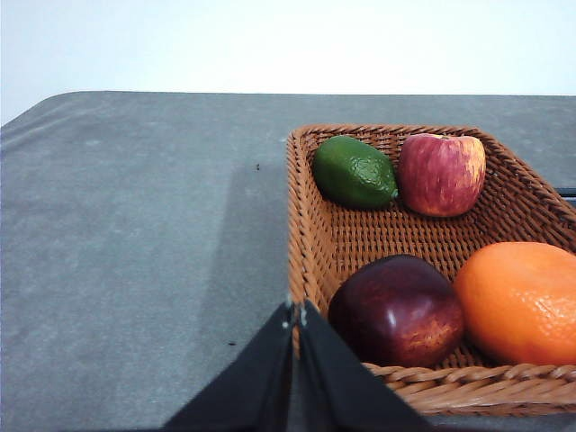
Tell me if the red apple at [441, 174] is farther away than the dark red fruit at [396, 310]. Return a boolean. True
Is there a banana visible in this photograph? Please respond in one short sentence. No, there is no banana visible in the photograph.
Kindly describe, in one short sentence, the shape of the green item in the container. The green item has an elongated, rounded shape.
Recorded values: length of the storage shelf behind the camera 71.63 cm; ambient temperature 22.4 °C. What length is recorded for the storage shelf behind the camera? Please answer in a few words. 71.63 cm
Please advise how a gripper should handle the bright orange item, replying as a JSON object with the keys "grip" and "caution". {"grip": "Close the fingers gently around its rounded sides.", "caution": "Avoid squeezing hard or striking the neighbouring items and the container's rim."}
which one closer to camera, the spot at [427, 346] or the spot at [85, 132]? Going with the spot at [427, 346].
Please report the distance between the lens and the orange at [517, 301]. Estimated at 20 centimetres.
